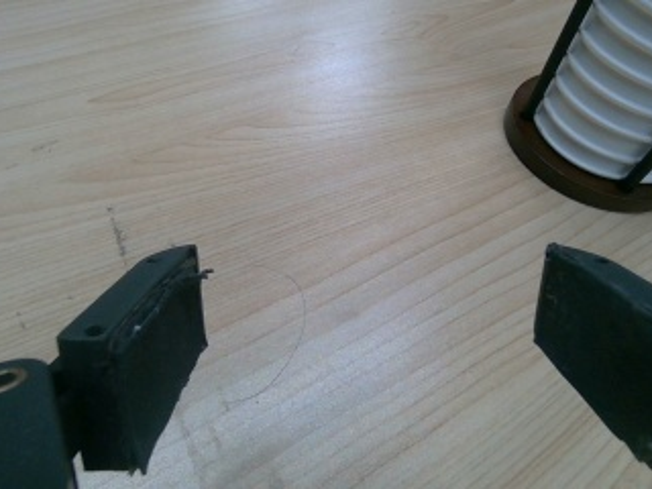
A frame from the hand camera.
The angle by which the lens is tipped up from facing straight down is 35 degrees.
